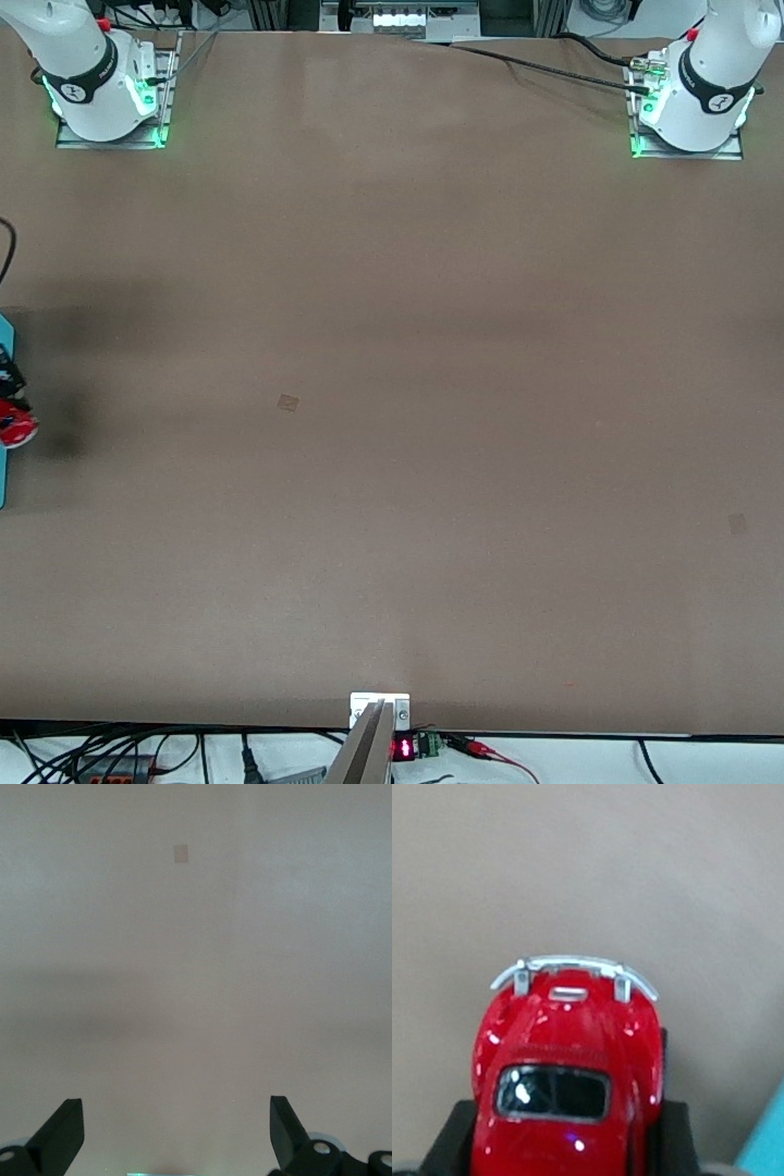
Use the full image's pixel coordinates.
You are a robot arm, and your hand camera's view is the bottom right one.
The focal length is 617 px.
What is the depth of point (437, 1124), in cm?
33.2
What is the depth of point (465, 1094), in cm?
33.2
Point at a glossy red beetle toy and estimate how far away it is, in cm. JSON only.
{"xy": [565, 1135], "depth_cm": 12.5}
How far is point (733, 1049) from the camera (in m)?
0.33
